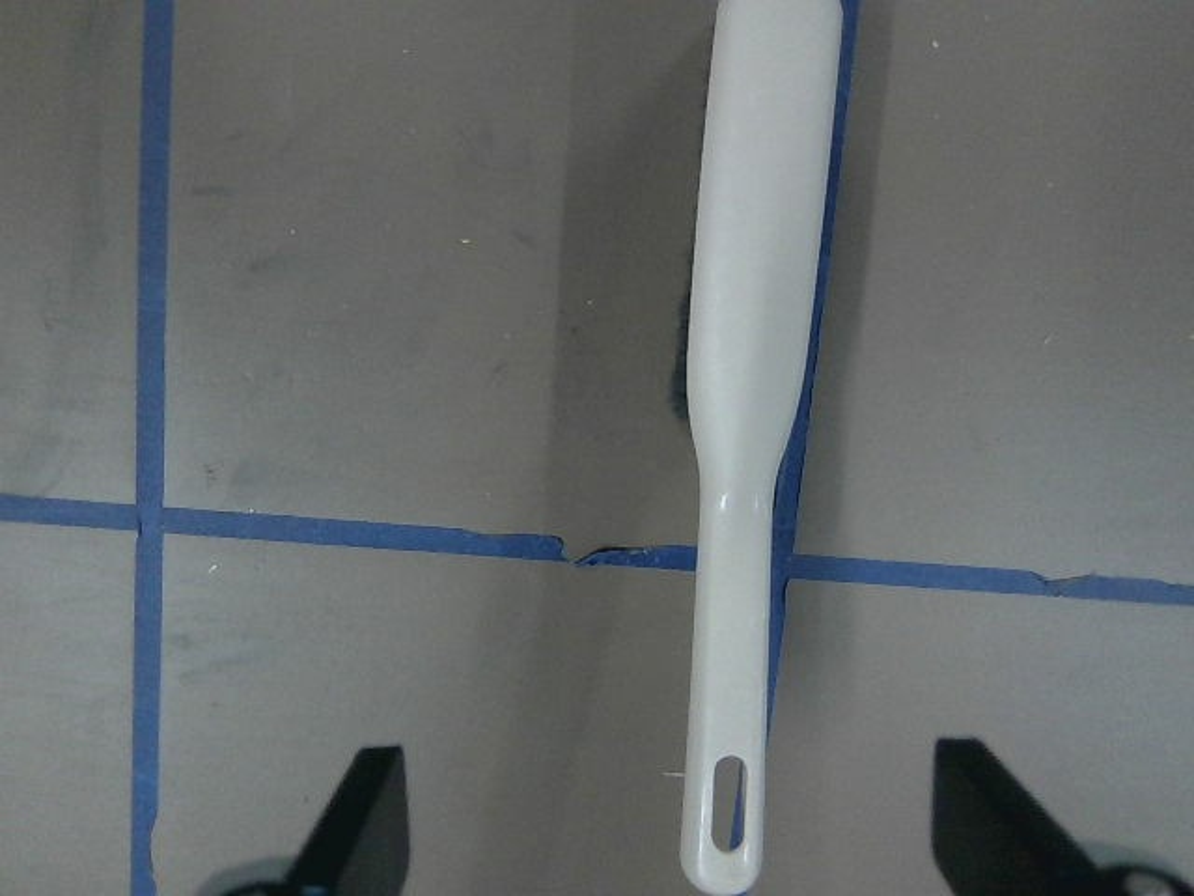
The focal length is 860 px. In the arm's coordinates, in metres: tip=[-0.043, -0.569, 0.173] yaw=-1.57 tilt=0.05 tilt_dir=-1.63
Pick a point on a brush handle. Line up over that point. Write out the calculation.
Brush handle: pixel (773, 75)
Where the gripper would land: (610, 557)
Error right in the picture ≈ 0.047 m
Error up in the picture ≈ 0.159 m
Picture right, in the arm's axes = (cos(yaw), sin(yaw)) = (cos(-1.57), sin(-1.57)) = (0.001, -1.000)
Picture up, in the arm's axes = (-sin(yaw), cos(yaw)) = (1.000, 0.001)
Move = error right * picture right + error up * picture up = 0.047 * (0.001, -1.000) + 0.159 * (1.000, 0.001) = (0.159, -0.047) m
Goal = tip + move = (-0.043, -0.569) + (0.159, -0.047) = (0.116, -0.616) m
Distance to move = sqrt(0.159^2 + (-0.047)^2) = 0.166 m
Already lined up (within 0.02 m)? 0.166 >= 0.02, so no
